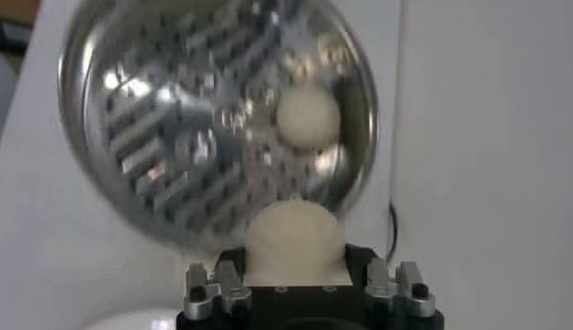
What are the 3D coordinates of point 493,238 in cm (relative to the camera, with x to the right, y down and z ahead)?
(27.1, 9.6, 43.8)

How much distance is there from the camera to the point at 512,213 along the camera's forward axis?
42.5 centimetres

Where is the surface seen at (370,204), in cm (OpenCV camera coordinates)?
(14.9, 7.0, 59.5)

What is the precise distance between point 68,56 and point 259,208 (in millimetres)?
229

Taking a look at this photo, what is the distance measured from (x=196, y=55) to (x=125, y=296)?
1.045 ft

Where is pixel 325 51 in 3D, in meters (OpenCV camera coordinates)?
(0.046, -0.131, 0.397)

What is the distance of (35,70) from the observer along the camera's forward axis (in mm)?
443

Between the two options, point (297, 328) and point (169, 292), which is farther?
point (169, 292)

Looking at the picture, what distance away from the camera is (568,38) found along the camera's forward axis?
16.16 inches

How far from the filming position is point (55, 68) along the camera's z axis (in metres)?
0.453

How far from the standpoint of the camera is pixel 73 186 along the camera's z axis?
1.422ft

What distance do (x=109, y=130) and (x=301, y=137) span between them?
19.3 cm

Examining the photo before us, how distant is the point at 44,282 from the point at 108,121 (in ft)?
0.778

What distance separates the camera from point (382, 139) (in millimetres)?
627

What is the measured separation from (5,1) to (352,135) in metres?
1.282

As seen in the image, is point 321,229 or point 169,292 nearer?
point 321,229

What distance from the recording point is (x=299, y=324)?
0.438ft

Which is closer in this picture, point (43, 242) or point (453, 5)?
point (43, 242)

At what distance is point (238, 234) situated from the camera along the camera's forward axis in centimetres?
35.8

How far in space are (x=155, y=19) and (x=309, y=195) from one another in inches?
10.01

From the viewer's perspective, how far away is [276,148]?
390 millimetres

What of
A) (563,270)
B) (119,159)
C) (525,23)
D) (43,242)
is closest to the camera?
(119,159)

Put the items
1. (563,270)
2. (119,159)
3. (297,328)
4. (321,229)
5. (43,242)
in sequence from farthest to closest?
1. (43,242)
2. (563,270)
3. (119,159)
4. (321,229)
5. (297,328)
